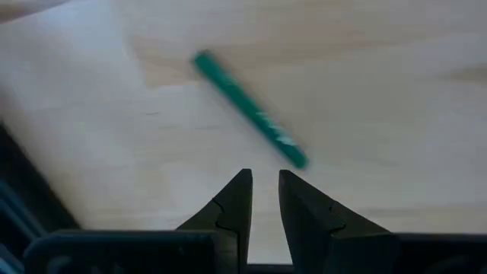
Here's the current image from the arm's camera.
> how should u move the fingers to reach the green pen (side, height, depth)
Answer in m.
0.008 meters to the left / 0.029 meters up / 0.019 meters forward
